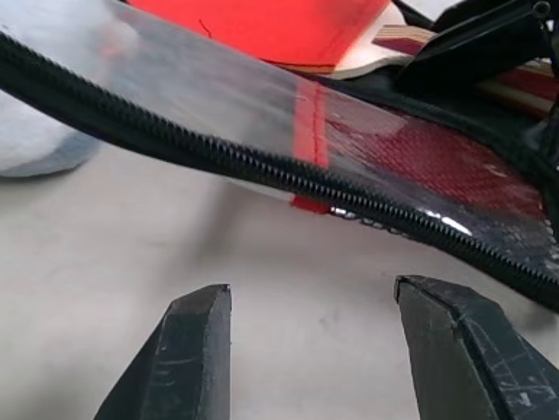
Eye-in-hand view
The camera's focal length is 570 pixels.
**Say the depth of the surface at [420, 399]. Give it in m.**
About 0.088 m.

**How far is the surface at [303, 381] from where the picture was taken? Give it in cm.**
About 16.2 cm.

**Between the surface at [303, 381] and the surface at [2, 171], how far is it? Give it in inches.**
About 4.7 in.

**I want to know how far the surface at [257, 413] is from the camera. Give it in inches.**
About 6.0 in.

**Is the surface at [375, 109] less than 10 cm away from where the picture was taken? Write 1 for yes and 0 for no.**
0

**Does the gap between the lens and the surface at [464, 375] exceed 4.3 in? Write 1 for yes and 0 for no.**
0

